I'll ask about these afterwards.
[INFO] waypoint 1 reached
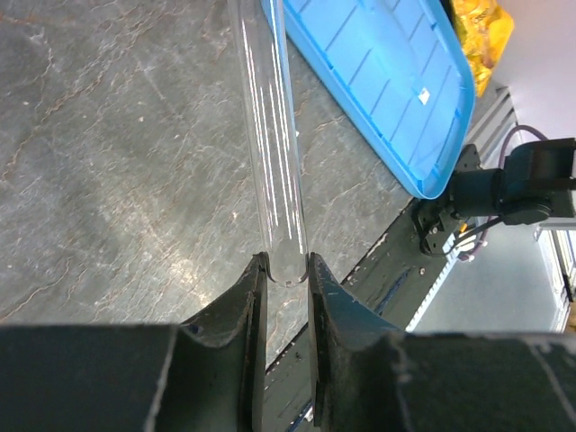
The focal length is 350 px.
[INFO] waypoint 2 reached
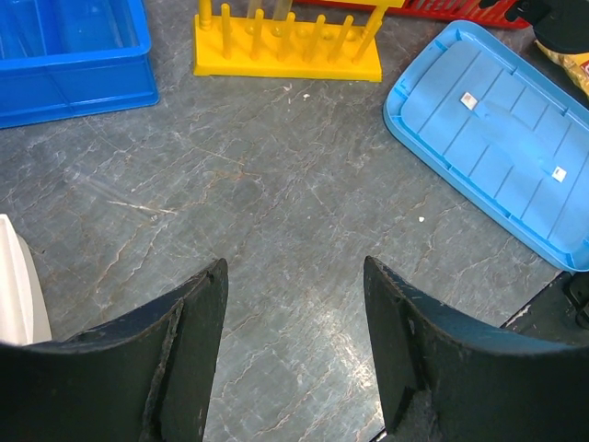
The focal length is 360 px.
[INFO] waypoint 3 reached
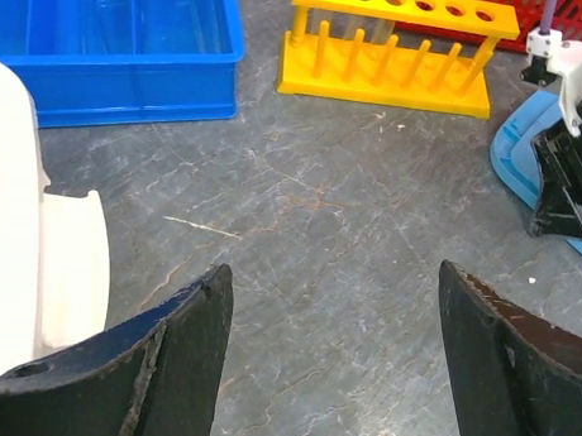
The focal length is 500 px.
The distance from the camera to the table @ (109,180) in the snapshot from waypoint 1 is 22.5 cm.
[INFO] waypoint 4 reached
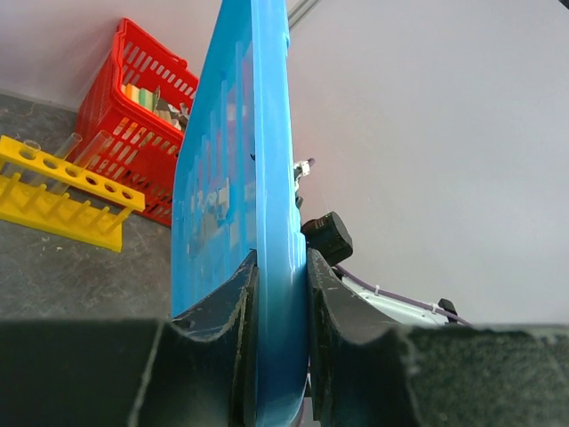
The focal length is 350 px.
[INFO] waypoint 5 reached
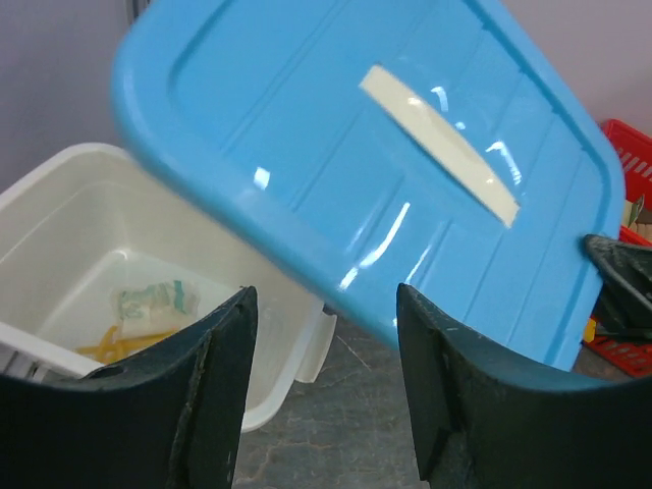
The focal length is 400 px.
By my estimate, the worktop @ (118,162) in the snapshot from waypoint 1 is 22.8 cm from the camera.
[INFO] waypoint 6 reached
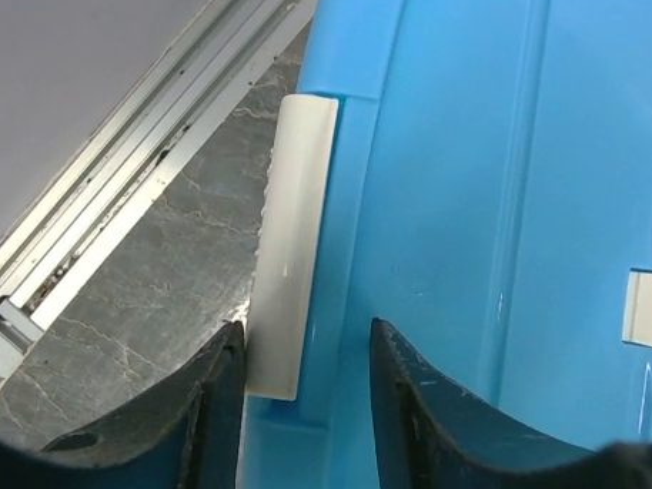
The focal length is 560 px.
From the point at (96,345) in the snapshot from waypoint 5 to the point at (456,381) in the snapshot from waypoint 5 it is 53.4 cm.
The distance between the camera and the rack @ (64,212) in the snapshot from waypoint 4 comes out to 59.5 cm.
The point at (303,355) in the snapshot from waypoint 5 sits 37.4 cm from the camera.
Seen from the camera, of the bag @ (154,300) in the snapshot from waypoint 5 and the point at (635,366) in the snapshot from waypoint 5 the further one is the point at (635,366) in the snapshot from waypoint 5.
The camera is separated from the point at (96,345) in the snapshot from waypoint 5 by 49.6 cm.
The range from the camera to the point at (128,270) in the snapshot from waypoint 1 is 23.1 cm.
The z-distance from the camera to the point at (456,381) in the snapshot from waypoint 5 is 8.0 cm.
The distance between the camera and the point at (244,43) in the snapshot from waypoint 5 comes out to 19.6 cm.
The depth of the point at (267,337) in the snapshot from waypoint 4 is 11.2 cm.
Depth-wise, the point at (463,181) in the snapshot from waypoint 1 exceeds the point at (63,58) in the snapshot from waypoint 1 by 25.1 cm.
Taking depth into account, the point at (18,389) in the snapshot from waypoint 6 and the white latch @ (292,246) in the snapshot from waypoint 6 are 26.3 cm apart.
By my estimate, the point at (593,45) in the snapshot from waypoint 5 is 62.9 cm from the camera.
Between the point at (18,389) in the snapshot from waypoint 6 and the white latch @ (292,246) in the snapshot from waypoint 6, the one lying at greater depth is the point at (18,389) in the snapshot from waypoint 6.
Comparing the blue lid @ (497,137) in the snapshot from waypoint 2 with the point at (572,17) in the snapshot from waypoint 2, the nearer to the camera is the point at (572,17) in the snapshot from waypoint 2.
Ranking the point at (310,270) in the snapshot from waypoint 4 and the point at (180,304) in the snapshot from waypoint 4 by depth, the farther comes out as the point at (180,304) in the snapshot from waypoint 4.
